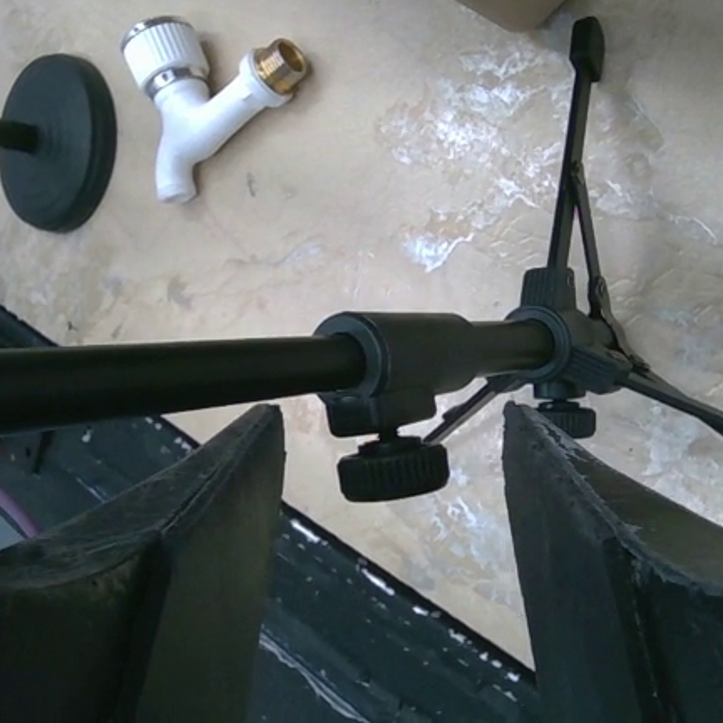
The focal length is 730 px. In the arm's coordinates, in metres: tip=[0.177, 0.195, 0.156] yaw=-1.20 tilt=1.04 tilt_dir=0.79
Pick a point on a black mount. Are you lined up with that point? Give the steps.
Black mount: pixel (49, 136)
Spot straight below the gripper: (385, 460)
Error right in the image ~ -0.329 m
Error up in the image ~ 0.172 m
Image right, in the arm's axes = (cos(yaw), sin(yaw)) = (cos(-1.20), sin(-1.20)) = (0.362, -0.932)
Image up, in the arm's axes = (-sin(yaw), cos(yaw)) = (0.932, 0.362)
Move = error right * image right + error up * image up = -0.329 * (0.362, -0.932) + 0.172 * (0.932, 0.362) = (0.041, 0.369) m
New position = tip + move = (0.177, 0.195) + (0.041, 0.369) = (0.218, 0.564) m
Distance to move = sqrt(0.041**2 + 0.369**2) = 0.371 m
Lined up (within 0.02 m)? 0.371 >= 0.02, so no
